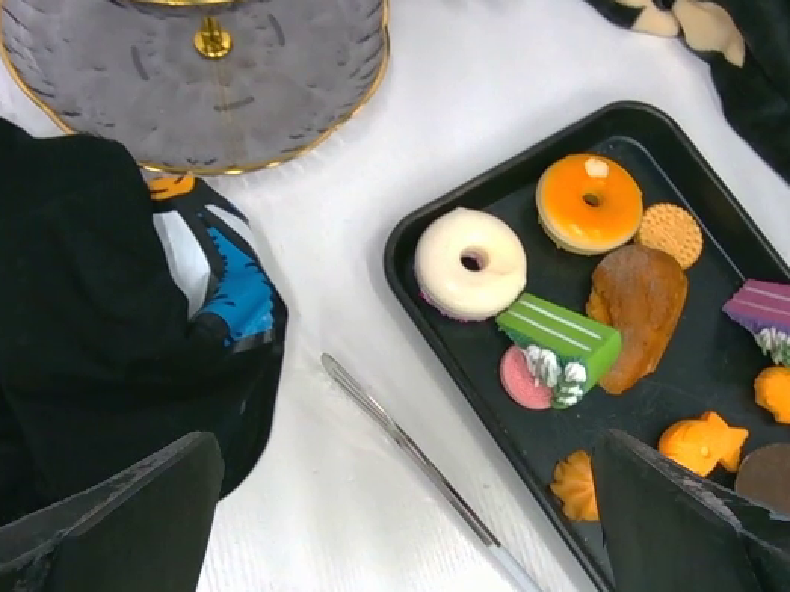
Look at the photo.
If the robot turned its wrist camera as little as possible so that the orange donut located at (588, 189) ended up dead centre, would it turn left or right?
Right.
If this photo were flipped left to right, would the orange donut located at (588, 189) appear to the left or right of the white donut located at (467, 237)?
Left.
